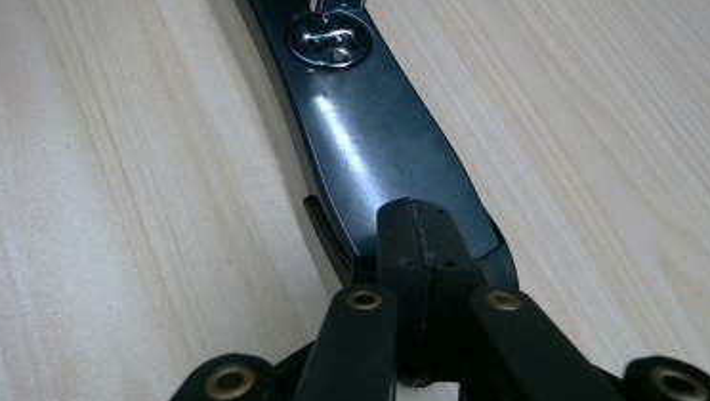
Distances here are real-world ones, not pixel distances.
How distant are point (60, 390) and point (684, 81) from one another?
0.914ft

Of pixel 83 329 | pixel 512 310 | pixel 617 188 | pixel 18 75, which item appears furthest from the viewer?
pixel 617 188

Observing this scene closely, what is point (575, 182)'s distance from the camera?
159mm

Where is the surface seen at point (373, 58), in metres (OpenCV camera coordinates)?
(0.006, -0.047, 0.138)

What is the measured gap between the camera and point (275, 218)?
0.12 metres

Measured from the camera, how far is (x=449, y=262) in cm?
7.7

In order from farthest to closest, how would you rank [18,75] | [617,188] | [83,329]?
[617,188] → [18,75] → [83,329]

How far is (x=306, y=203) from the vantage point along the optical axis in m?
0.13

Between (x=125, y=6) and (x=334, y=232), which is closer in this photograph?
(x=334, y=232)

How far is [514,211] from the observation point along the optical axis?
14.7 cm

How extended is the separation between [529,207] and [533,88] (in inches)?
2.26

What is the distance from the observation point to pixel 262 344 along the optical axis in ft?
0.36

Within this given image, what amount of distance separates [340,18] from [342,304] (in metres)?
0.10

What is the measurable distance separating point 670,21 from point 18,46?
29.5 cm

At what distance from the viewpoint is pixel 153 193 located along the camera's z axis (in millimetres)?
120

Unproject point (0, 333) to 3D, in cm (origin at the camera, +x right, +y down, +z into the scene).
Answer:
(-8.3, 3.1, 10.0)

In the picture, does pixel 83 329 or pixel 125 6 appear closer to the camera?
pixel 83 329

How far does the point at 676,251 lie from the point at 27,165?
0.22 metres

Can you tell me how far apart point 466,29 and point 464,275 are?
13.9 centimetres

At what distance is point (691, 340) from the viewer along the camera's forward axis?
0.14 m

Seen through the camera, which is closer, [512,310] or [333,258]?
[512,310]

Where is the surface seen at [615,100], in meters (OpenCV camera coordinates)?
(0.119, -0.046, 0.184)

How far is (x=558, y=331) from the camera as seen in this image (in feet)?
0.20
